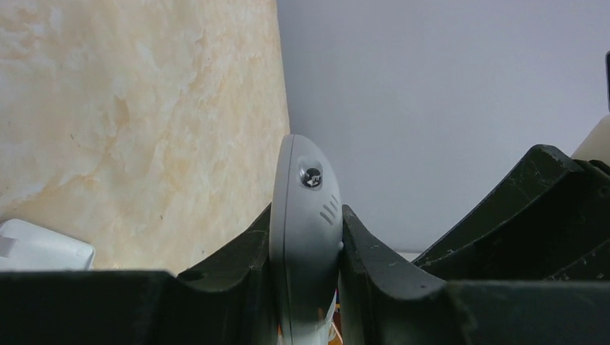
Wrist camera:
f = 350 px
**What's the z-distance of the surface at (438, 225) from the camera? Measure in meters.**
Roughly 0.831 m.

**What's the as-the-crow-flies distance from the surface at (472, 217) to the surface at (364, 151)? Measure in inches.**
Roughly 23.7 in in a straight line.

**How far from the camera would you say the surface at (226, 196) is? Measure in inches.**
Close to 15.9 in.

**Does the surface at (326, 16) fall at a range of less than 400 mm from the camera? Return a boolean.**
false

